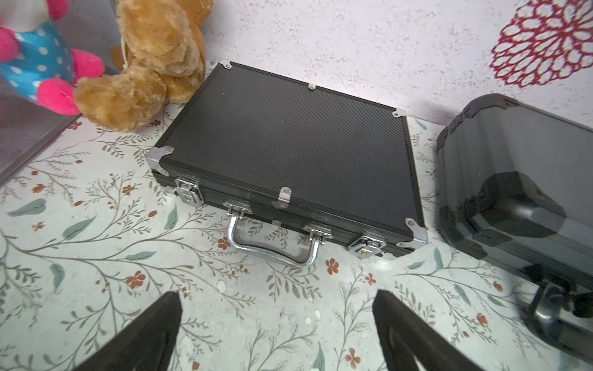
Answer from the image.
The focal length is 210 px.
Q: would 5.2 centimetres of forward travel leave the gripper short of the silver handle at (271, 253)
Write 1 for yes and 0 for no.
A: 1
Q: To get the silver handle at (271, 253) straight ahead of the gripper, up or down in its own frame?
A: Down
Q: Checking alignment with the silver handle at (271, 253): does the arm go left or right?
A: Left
